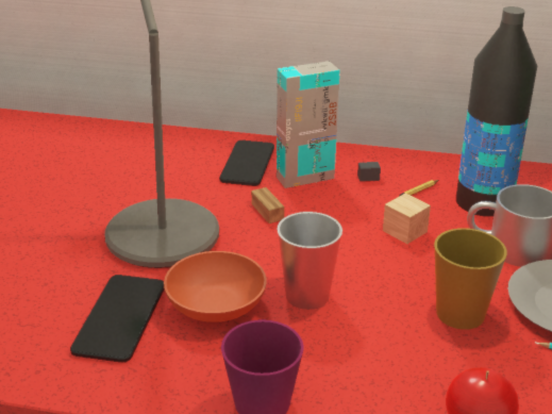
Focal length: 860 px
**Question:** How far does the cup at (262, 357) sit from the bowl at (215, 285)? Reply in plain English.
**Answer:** Straight line: 7.5 in.

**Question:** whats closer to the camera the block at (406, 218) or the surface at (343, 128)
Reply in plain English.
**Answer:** The block at (406, 218) is closer to the camera.

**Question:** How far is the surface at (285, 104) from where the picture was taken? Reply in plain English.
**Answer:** The surface at (285, 104) sits about 51.3 in away.

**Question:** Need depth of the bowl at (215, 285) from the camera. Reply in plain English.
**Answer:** Estimated at 45.4 in.

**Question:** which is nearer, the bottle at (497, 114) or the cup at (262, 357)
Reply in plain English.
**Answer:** The cup is closer.

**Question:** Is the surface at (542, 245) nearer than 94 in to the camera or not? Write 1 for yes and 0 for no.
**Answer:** 1

